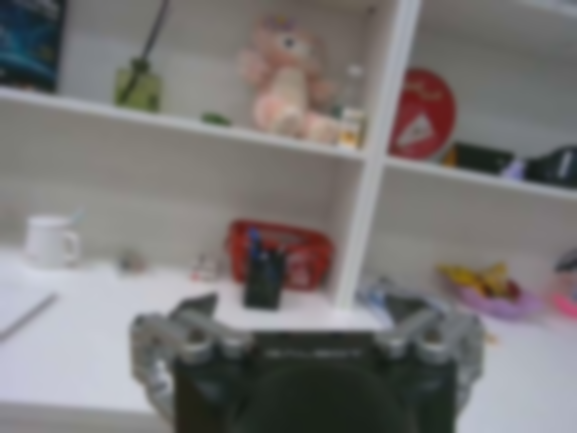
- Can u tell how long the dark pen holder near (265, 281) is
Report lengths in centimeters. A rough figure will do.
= 11
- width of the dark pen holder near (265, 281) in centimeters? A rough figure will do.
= 6
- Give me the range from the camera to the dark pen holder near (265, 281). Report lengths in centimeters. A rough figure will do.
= 65
